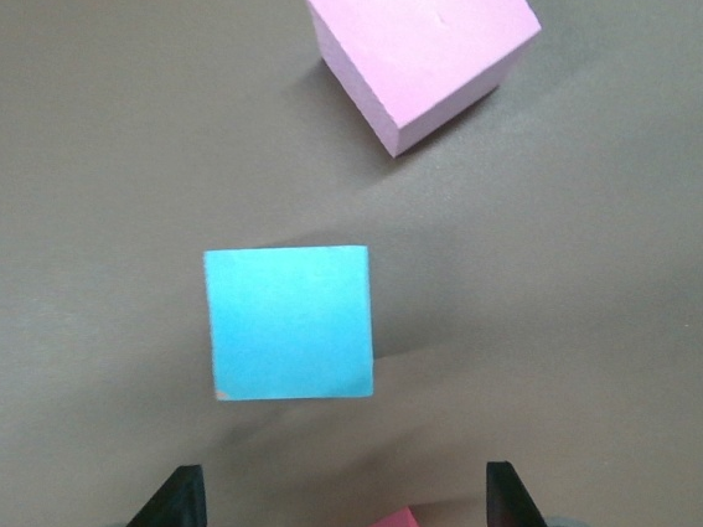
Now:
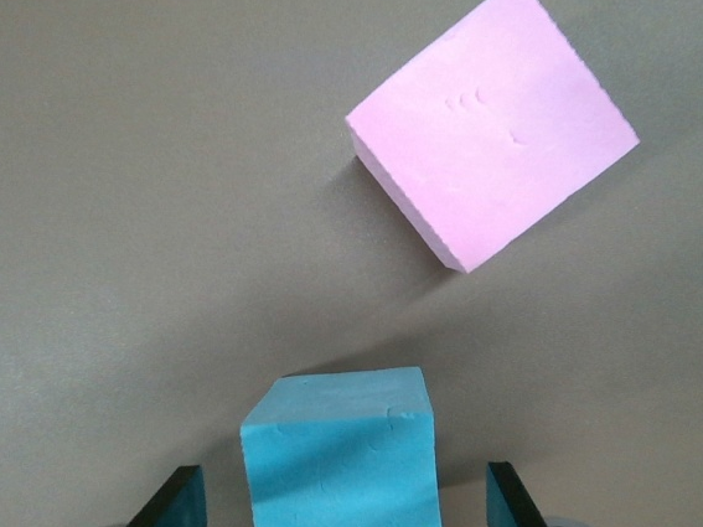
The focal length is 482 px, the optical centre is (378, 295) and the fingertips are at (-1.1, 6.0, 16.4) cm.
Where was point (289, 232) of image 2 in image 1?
[259, 122]
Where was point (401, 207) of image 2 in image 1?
[351, 93]
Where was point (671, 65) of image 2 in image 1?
out of view
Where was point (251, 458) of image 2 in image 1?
[211, 278]
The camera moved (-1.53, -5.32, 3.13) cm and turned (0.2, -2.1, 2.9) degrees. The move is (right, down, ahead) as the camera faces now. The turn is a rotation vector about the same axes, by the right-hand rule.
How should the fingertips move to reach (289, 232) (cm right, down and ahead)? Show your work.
Match in image 1: (259, 122)
Lens distortion: small
Without the rotation = (259, 122) rotated by (-0.2, 2.1, -2.9) degrees = (269, 131)
Shift in y = 131 − 232 = -101 px
Pixels from centre = 131 − 295 = -164 px
Depth = (focal length × move down − pixels from centre × move ahead) ÷ shift = (482 × (-5.32) − (-164) × 3.13) ÷ (-101) = (-2564.24 − (-513.32)) ÷ (-101) = -2050.92 ÷ (-101) = 20.3 cm
Right of the camera = (x − centre x) × depth ÷ focal length = (289 − 378) × 20.3 ÷ 482 = -3.7 cm
Down from the camera = (y − centre y) × depth ÷ focal length = (232 − 295) × 20.3 ÷ 482 = -2.7 cm
From the fingertips = (right, down, depth) − fingertips = (-3.7, -2.7, 20.3) − (-1.1, 6.0, 16.4) = (-2.6, -8.7, 3.9) cm
Between the fingers? no
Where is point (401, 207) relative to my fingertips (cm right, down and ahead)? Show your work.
Match in image 1: (351, 93)
Lens distortion: small
Without the rotation = (351, 93) rotated by (-0.2, 2.1, -2.9) degrees = (359, 97)
Shift in y = 97 − 207 = -110 px
Pixels from centre = 97 − 295 = -198 px
Depth = (focal length × move down − pixels from centre × move ahead) ÷ shift = (482 × (-5.32) − (-198) × 3.13) ÷ (-110) = (-2564.24 − (-619.74)) ÷ (-110) = -1944.5 ÷ (-110) = 17.7 cm
Right of the camera = (x − centre x) × depth ÷ focal length = (401 − 378) × 17.7 ÷ 482 = 0.8 cm
Down from the camera = (y − centre y) × depth ÷ focal length = (207 − 295) × 17.7 ÷ 482 = -3.2 cm
From the fingertips = (right, down, depth) − fingertips = (0.8, -3.2, 17.7) − (-1.1, 6.0, 16.4) = (1.9, -9.2, 1.3) cm
Between the fingers? no
